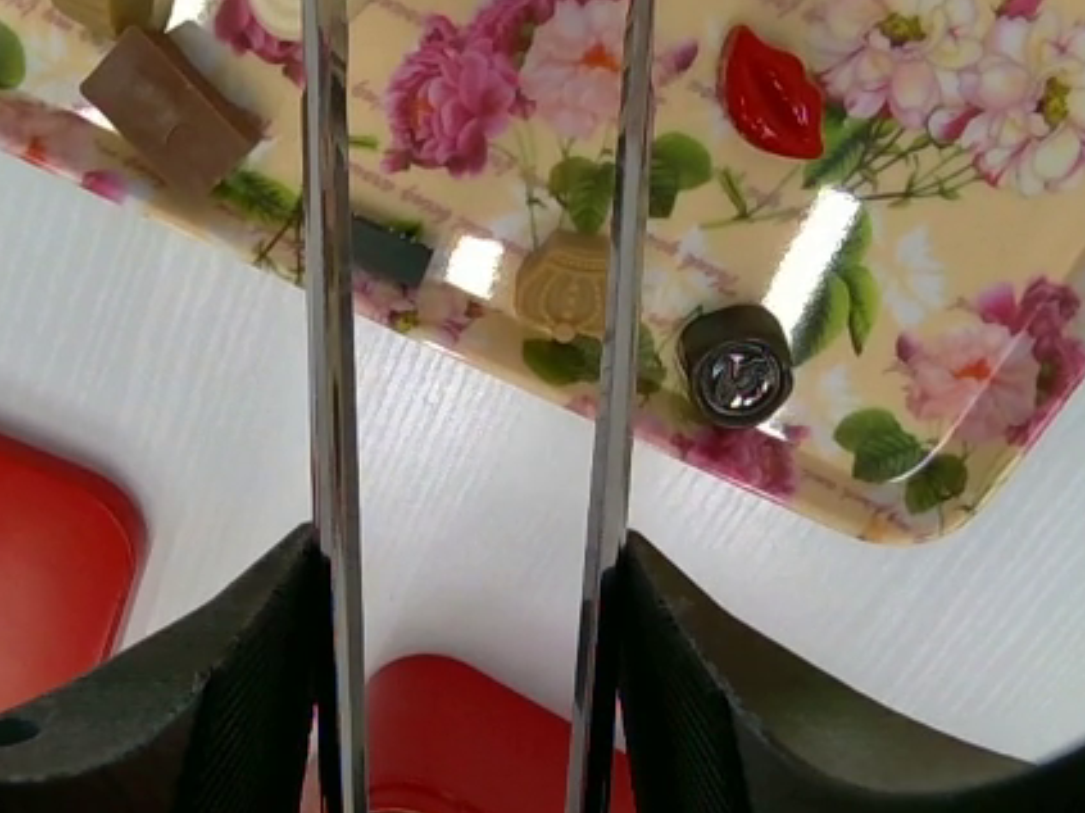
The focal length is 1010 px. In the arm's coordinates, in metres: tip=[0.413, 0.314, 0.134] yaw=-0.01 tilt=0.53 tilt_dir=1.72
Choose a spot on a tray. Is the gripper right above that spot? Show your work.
Tray: at (1037, 3)
Going straight down, the gripper lands at: (512, 360)
Gap right in the image ≈ 0.109 m
Gap up in the image ≈ 0.080 m
Image right, in the arm's axes = (cos(yaw), sin(yaw)) = (cos(-0.01), sin(-0.01)) = (1.000, -0.010)
Image up, in the arm's axes = (-sin(yaw), cos(yaw)) = (0.010, 1.000)
Move = gap right × image right + gap up × image up = 0.109 × (1.000, -0.010) + 0.080 × (0.010, 1.000) = (0.110, 0.079) m
Target = tip + move = (0.413, 0.314) + (0.110, 0.079) = (0.523, 0.393) m
Length of the move = √(0.110² + 0.079²) = 0.135 m
Lined up (within 0.02 m)? 0.135 ≥ 0.02, so no
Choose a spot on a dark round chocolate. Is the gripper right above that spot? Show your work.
Dark round chocolate: at (734, 350)
Going straight down, the gripper lands at: (512, 360)
Gap right in the image ≈ 0.052 m
Gap up in the image ≈ 0.005 m
Image right, in the arm's axes = (cos(yaw), sin(yaw)) = (cos(-0.01), sin(-0.01)) = (1.000, -0.010)
Image up, in the arm's axes = (-sin(yaw), cos(yaw)) = (0.010, 1.000)
Move = gap right × image right + gap up × image up = 0.052 × (1.000, -0.010) + 0.005 × (0.010, 1.000) = (0.052, 0.004) m
Target = tip + move = (0.413, 0.314) + (0.052, 0.004) = (0.465, 0.318) m
Length of the move = √(0.052² + 0.004²) = 0.052 m
Lined up (within 0.02 m)? 0.052 ≥ 0.02, so no
